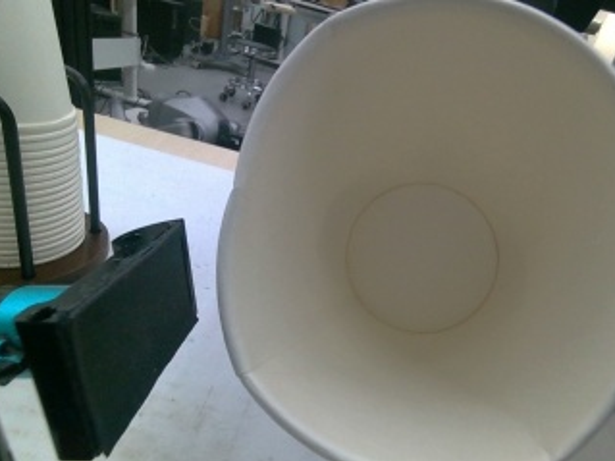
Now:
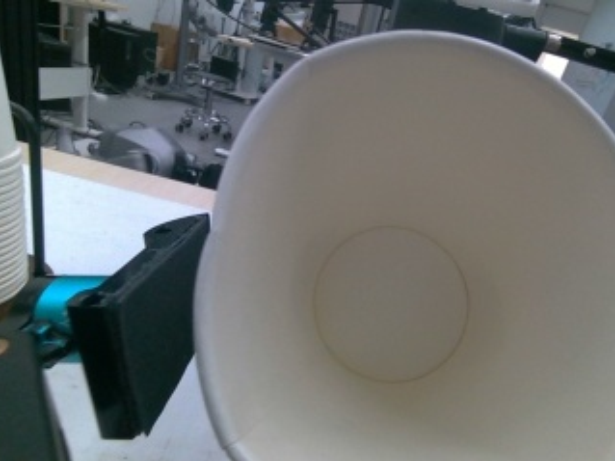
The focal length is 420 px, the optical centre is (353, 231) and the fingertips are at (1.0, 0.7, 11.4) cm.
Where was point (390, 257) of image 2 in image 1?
[426, 213]
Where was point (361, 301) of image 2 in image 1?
[395, 257]
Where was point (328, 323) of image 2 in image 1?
[362, 277]
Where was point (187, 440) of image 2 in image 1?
[227, 389]
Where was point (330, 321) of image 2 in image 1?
[364, 275]
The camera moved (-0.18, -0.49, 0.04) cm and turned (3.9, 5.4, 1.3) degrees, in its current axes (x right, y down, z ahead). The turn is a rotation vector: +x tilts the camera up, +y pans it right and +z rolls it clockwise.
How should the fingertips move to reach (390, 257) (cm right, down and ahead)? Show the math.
Match in image 1: (426, 213)
Lens distortion: small
Corrected for the turn = (426, 213) rotated by (-3.9, -5.4, -1.3) degrees = (386, 240)
Disparity in y = 240 - 257 = -17 px
Pixels from centre = 240 - 231 = 9 px
Depth = (focal length * move down - pixels from centre * move ahead) / disparity = (420 * (-0.49) - 9 * 0.04) / (-17) = (-205.8 - 0.36) / (-17) = -206.16 / (-17) = 12.1 cm
Right of the camera = (x - centre x) * depth / focal length = (390 - 353) * 12.1 / 420 = 1.1 cm
Down from the camera = (y - centre y) * depth / focal length = (257 - 231) * 12.1 / 420 = 0.7 cm
From the fingertips = (right, down, depth) - fingertips = (1.1, 0.7, 12.1) - (1.0, 0.7, 11.4) = (0.1, 0.0, 0.7) cm
Between the fingers? maybe
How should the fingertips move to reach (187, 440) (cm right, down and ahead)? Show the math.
Match in image 1: (227, 389)
Lens distortion: small
Corrected for the turn = (227, 389) rotated by (-3.9, -5.4, -1.3) degrees = (182, 432)
Disparity in y = 432 - 440 = -8 px, too small to triangulate
Estimated depth ≈ 23.0 cm
Right of the camera ≈ -9.1 cm
Down from the camera ≈ 11.6 cm
From the fingertips = (right, down, depth) - fingertips = (-9.1, 11.6, 23.0) - (1.0, 0.7, 11.4) = (-10.1, 10.9, 11.6) cm
Between the fingers? no
